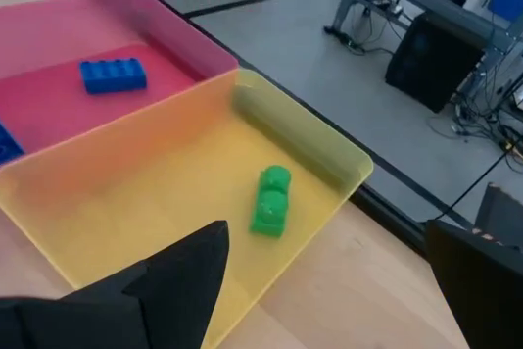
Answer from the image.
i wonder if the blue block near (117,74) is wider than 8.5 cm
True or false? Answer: false
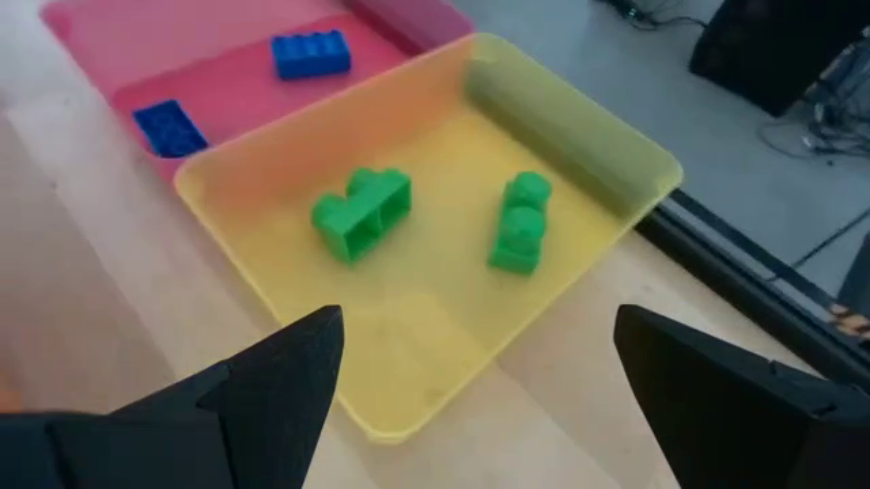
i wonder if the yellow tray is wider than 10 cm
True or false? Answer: true
